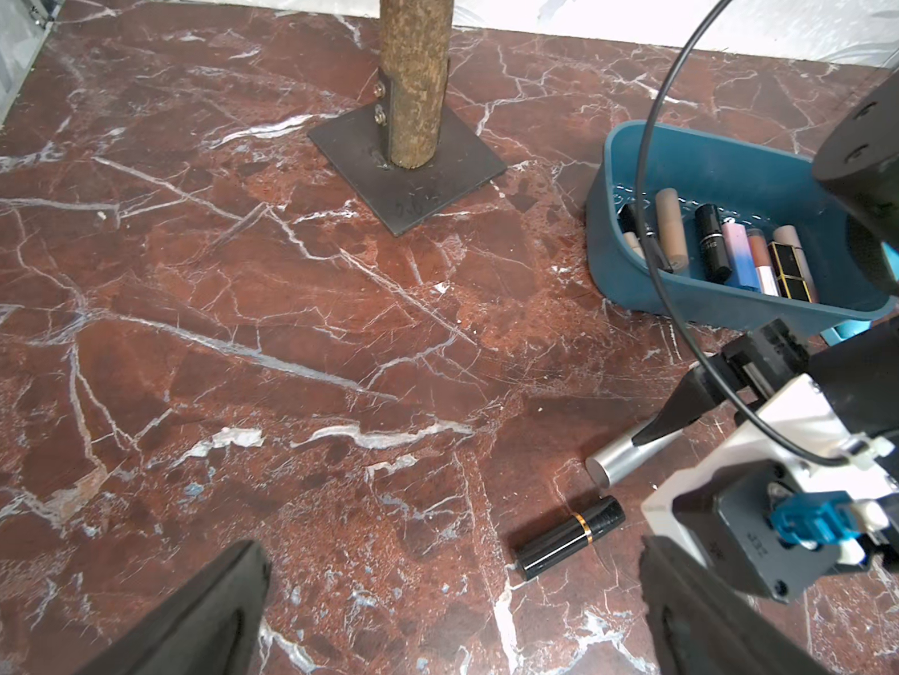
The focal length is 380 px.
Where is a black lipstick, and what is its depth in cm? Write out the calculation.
Pixel: (569, 537)
Opposite edges: (516, 569), (620, 505)
Size in pixels = sqrt((620 - 516)^2 + (569 - 505)^2) = 122 px
Real size: about 8.1 cm
Depth = focal length * real size / size in pixels = 380 * 8.1 / 122 = 25.2 cm
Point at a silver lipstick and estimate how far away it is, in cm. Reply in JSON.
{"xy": [624, 453], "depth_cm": 26.9}
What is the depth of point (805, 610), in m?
0.264
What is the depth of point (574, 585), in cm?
25.0
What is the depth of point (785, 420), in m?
0.161
